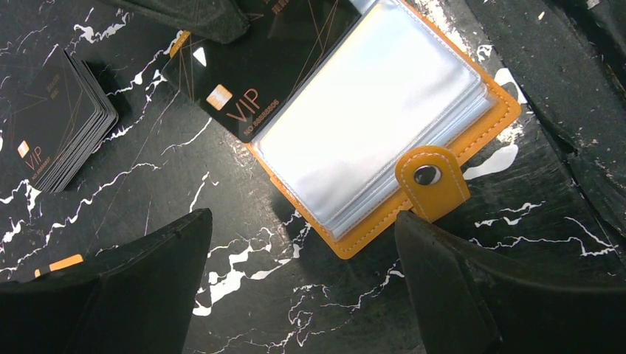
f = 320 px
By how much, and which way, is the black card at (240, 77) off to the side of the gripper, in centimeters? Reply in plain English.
The side offset from the fingertips to the black card at (240, 77) works out to 3.0 centimeters to the left.

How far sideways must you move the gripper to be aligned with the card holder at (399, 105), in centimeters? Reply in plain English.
With respect to the gripper tips, the lateral displacement of the card holder at (399, 105) is 4.2 centimeters to the right.

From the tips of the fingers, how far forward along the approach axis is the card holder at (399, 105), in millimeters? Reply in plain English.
Along where the gripper points, the separation between its tips and the card holder at (399, 105) is 31 millimeters.

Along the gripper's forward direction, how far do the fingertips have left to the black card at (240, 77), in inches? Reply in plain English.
Counting only the direction the gripper points, the black card at (240, 77) is ahead of the jaw tips by 2.1 inches.

